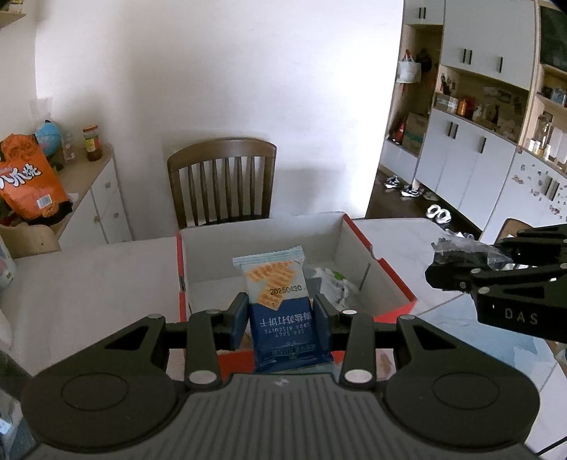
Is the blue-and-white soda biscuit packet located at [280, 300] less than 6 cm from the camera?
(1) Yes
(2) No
(2) No
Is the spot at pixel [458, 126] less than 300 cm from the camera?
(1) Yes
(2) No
(1) Yes
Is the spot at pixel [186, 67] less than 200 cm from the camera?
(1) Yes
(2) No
(1) Yes
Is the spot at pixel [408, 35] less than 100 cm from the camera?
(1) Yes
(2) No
(2) No
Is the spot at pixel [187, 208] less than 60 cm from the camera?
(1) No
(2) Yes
(1) No
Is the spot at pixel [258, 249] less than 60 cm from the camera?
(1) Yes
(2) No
(1) Yes
